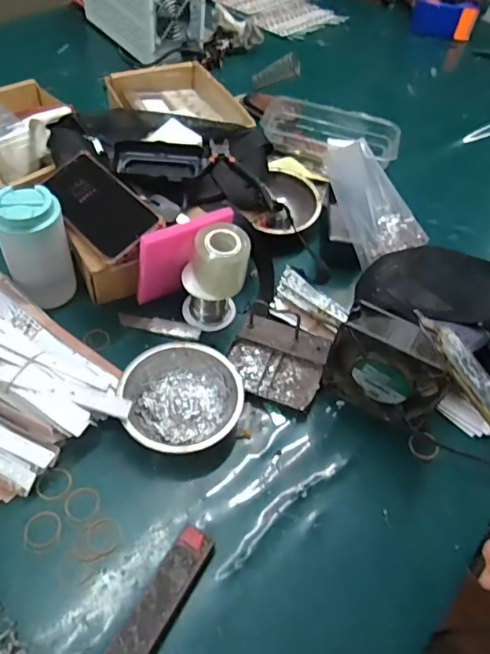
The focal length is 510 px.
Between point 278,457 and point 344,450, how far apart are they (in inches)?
2.81

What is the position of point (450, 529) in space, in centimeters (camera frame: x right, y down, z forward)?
(21.3, 21.0, 53.1)

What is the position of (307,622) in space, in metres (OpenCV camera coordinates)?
(0.055, 0.260, 0.451)

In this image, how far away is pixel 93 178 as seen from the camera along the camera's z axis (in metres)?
0.595

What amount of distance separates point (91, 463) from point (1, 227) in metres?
0.261

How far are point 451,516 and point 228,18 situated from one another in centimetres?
105.7

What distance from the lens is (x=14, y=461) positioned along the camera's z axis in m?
0.483

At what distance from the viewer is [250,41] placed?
1.099 m

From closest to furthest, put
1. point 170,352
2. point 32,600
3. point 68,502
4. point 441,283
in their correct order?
point 32,600
point 68,502
point 170,352
point 441,283

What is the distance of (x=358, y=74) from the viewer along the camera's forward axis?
1195 mm

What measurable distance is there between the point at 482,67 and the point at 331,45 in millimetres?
396

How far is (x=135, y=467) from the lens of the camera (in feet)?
1.696

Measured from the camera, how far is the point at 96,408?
1.646 ft

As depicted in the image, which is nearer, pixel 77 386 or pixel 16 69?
pixel 77 386

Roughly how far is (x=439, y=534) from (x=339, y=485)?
0.119m

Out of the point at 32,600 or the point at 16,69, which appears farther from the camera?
the point at 16,69

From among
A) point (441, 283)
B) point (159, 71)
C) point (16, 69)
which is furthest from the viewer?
point (16, 69)

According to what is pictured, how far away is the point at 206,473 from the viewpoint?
518 mm

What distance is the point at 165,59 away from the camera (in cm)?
100.0

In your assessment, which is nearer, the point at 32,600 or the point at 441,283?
the point at 32,600

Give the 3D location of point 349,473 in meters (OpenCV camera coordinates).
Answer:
(0.109, 0.152, 0.532)

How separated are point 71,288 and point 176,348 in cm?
16.8

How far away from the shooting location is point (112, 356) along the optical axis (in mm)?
590
